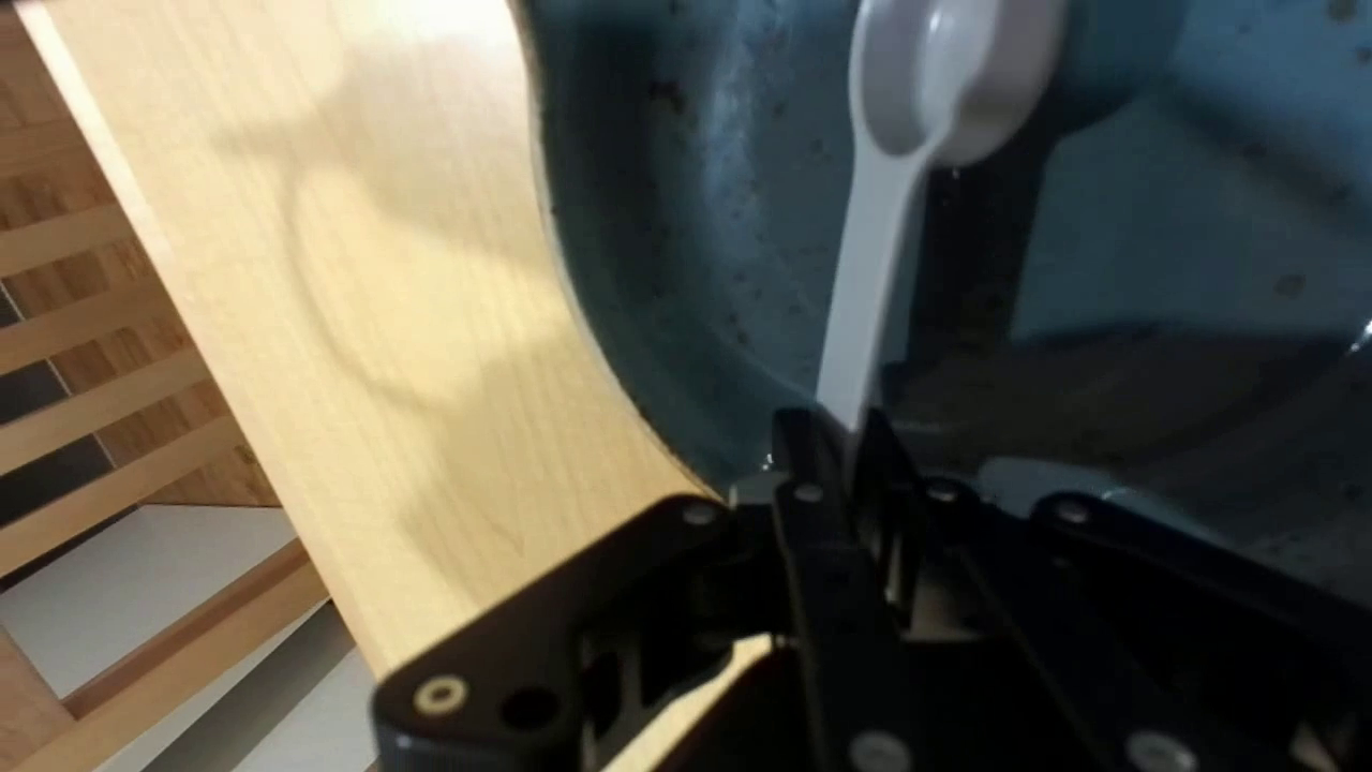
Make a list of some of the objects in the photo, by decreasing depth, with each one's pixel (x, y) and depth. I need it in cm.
1. wooden chair: [42, 729]; 40.8 cm
2. blue ceramic bowl: [1157, 297]; 15.7 cm

